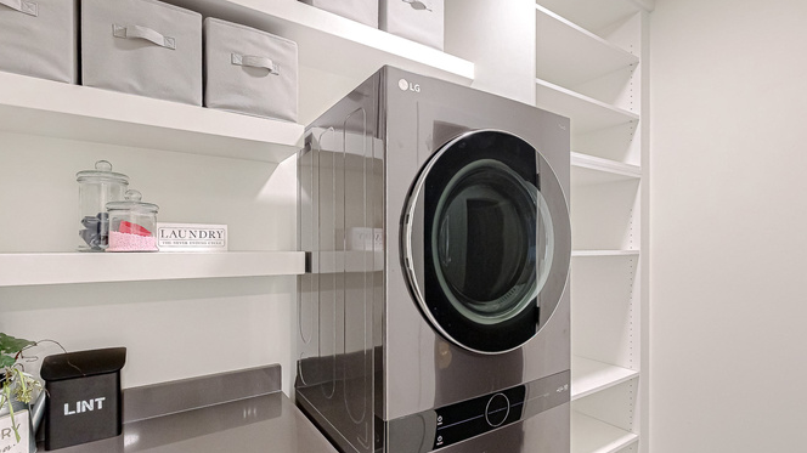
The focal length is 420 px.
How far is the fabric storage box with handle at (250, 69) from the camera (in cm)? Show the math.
Edge pixels: (206, 18), (295, 122)
Real span ≈ 38.9 cm
Span in pixels = √((295 − 206)² + (122 − 18)²) = 137 px
Distance = focal length × real span ÷ span in pixels = 420 × 38.9 ÷ 137 = 119.3 cm
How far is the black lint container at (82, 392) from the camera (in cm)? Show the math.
Edge pixels: (83, 350), (82, 444)
Real span ≈ 25.6 cm
Span in pixels = √((83 − 82)² + (444 − 350)²) = 94 px
Distance = focal length × real span ÷ span in pixels = 420 × 25.6 ÷ 94 = 114.4 cm
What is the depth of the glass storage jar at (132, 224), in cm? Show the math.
Edge pixels: (132, 189), (132, 252)
Real span ≈ 17.3 cm
Span in pixels = 252 − 189 = 63 px
Distance = focal length × real span ÷ span in pixels = 420 × 17.3 ÷ 63 = 115.3 cm
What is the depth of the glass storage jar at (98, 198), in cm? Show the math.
Edge pixels: (99, 160), (103, 250)
Real span ≈ 26.5 cm
Span in pixels = √((103 − 99)² + (250 − 160)²) = 90 px
Distance = focal length × real span ÷ span in pixels = 420 × 26.5 ÷ 90 = 123.7 cm
